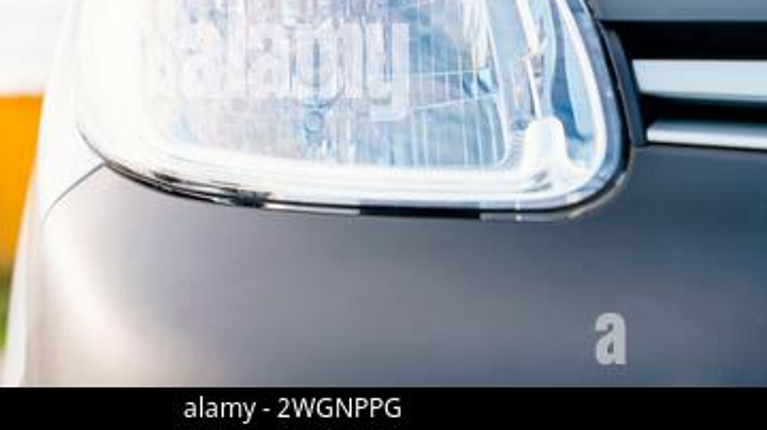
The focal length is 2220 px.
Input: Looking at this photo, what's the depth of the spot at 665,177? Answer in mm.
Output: Estimated at 1687 mm.
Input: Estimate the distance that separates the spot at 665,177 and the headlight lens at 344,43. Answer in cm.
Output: That's roughly 27.1 cm.
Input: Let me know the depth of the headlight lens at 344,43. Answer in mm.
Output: About 1743 mm.
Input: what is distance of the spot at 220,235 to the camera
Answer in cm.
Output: I'd say 170.5 cm.
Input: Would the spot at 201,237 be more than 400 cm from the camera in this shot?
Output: nope
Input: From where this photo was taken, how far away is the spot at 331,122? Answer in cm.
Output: It's roughly 174.3 cm from the lens.
